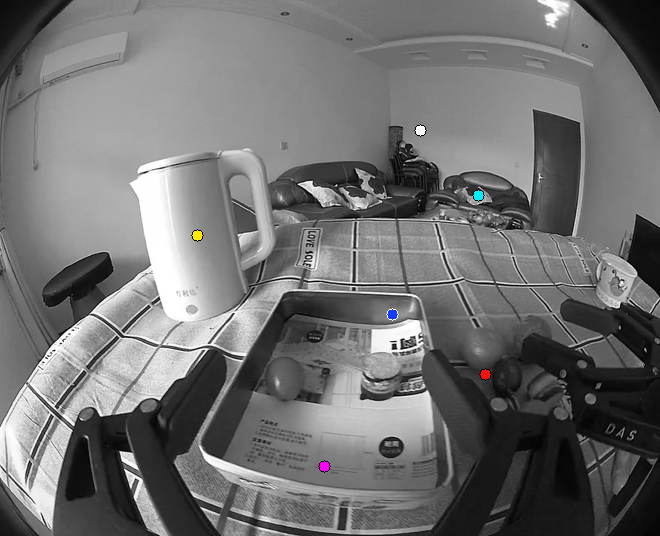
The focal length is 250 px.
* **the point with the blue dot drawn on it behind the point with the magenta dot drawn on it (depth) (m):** 0.127
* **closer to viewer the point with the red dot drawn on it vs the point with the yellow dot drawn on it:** point with the red dot drawn on it
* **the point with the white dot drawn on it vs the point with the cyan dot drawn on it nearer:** point with the cyan dot drawn on it
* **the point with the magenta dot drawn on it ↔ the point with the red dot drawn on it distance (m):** 0.173
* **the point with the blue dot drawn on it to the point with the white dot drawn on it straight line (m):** 4.549
